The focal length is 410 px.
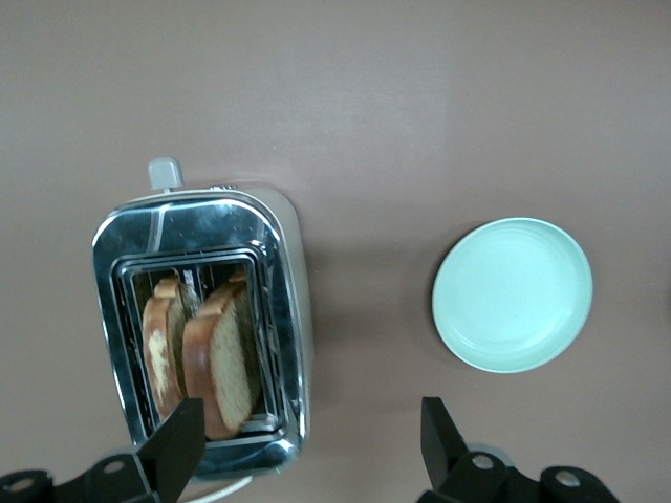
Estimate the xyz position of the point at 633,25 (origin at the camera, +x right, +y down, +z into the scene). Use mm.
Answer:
(336, -262, 460)

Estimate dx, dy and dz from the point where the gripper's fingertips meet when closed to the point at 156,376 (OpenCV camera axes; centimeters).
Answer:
(-11.4, 2.0, 11.2)

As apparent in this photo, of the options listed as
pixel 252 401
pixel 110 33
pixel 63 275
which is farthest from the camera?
pixel 63 275

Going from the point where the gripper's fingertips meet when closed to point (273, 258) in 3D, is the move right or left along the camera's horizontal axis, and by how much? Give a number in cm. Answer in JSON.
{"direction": "left", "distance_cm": 4.0}

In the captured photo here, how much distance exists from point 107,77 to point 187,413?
450mm

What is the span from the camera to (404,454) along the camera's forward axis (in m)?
0.558

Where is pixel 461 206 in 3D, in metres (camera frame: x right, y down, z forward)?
(0.149, -0.060, 0.493)

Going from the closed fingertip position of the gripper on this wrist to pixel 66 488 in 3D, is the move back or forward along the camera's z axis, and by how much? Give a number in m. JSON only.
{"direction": "back", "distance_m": 0.059}

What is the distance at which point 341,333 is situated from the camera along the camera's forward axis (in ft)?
1.703

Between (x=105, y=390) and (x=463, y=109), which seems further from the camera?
(x=105, y=390)

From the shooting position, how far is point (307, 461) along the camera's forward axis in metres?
0.555

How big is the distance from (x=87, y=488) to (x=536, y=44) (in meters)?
0.550

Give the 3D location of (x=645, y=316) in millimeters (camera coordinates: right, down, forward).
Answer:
(405, 81, 532)

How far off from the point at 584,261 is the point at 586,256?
0.030 m

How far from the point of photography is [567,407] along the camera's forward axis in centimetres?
55.4

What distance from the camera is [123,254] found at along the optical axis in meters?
0.305

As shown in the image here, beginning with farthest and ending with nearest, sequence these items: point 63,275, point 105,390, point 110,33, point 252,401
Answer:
point 105,390, point 63,275, point 110,33, point 252,401

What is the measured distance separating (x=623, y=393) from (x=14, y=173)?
821 millimetres

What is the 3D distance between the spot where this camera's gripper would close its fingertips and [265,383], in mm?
182

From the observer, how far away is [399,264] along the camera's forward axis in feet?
1.656

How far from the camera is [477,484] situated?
97 mm

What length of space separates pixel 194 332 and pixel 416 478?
0.437 metres

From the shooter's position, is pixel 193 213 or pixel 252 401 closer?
pixel 193 213

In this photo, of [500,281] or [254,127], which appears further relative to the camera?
[500,281]

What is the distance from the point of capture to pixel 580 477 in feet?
0.314

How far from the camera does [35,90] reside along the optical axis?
44.9cm

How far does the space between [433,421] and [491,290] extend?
412 millimetres
